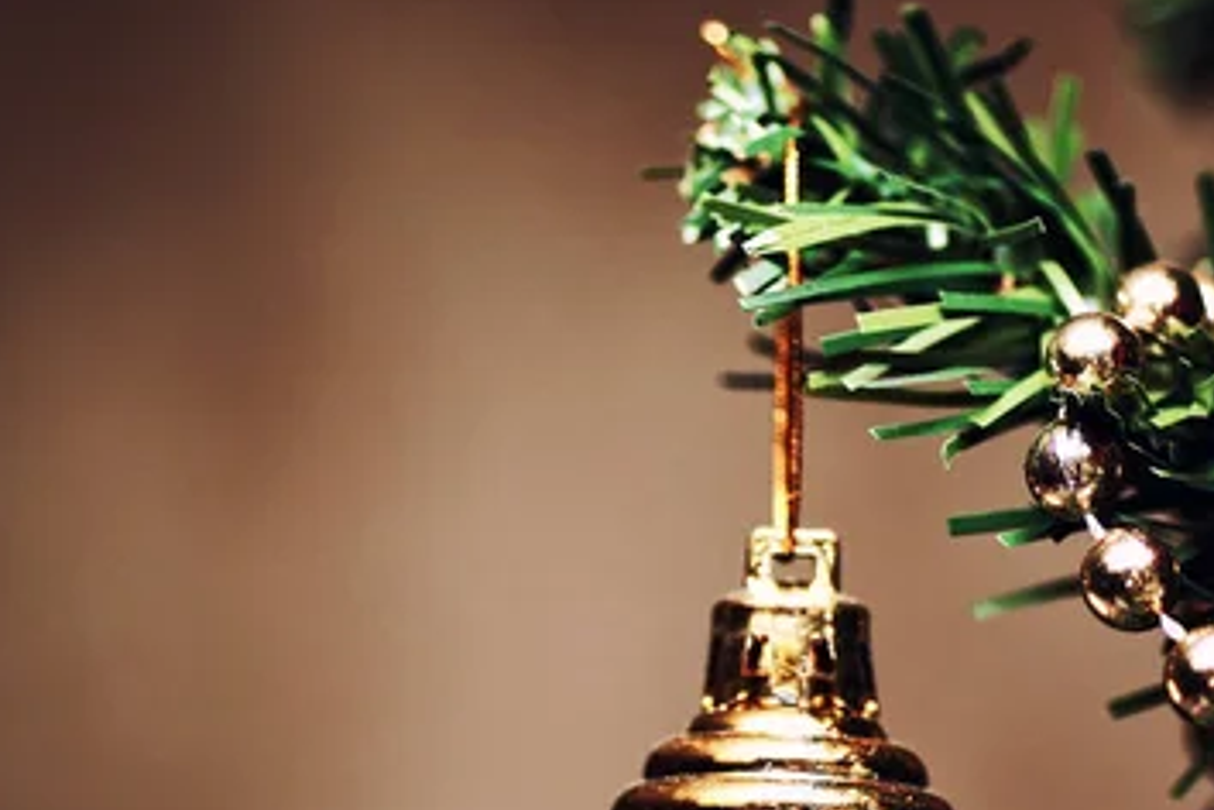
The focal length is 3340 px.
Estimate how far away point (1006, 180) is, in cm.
28.7
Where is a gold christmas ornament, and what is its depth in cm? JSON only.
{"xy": [787, 808], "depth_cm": 27.0}
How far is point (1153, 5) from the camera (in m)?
0.383
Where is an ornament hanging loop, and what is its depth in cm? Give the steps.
Location: (790, 392)
Opposite edges: (787, 550), (793, 114)
Span in pixels = sqrt((793 - 787)^2 + (550 - 114)^2) = 436 px
Actual span: about 3.8 cm
Distance = focal length * actual span / span in pixels = 3340 * 3.8 / 436 = 29.1 cm
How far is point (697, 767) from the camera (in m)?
0.276
